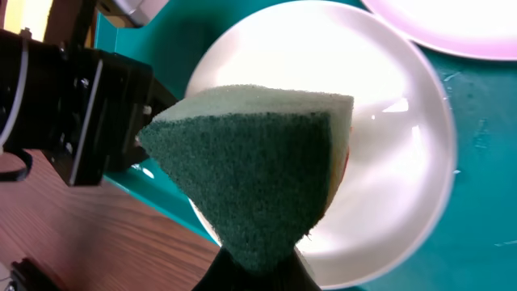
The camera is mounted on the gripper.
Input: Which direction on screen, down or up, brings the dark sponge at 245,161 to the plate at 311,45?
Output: Up
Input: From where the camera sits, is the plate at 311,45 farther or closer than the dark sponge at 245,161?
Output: Farther
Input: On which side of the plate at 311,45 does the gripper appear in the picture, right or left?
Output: Left
